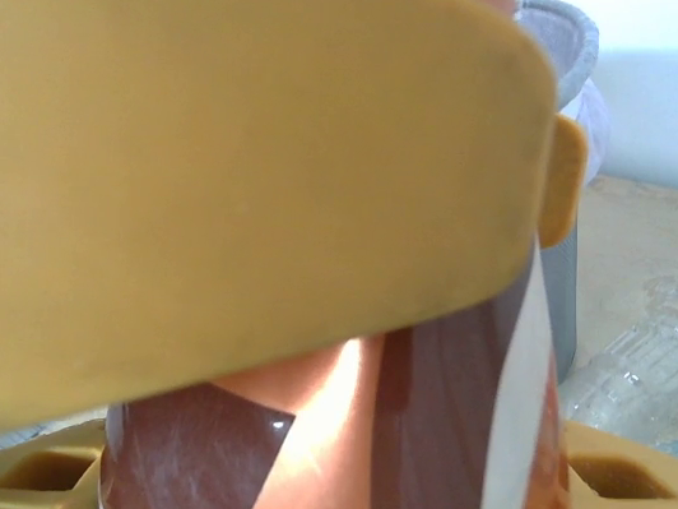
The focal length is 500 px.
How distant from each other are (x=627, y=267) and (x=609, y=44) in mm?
241

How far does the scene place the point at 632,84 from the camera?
543 mm

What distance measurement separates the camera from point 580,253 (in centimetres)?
53.6

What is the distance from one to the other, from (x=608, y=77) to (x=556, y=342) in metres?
0.344

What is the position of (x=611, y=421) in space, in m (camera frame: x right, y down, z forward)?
(0.188, 0.115, 0.350)

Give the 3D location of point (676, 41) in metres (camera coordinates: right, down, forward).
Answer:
(0.327, -0.207, 0.484)

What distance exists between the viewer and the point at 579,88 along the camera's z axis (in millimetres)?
252

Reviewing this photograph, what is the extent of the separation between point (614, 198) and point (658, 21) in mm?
188

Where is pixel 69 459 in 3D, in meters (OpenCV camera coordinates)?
(-0.038, 0.029, 0.070)

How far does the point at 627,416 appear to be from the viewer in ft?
1.148

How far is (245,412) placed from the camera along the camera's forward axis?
0.051m

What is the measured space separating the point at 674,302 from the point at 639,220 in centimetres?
12.0

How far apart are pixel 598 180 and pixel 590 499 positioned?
0.634m

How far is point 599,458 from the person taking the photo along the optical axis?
0.070 metres

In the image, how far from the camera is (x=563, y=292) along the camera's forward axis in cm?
36.0

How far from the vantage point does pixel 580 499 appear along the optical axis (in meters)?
0.061

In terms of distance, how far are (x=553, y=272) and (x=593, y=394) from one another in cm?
10.0

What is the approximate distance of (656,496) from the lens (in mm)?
62
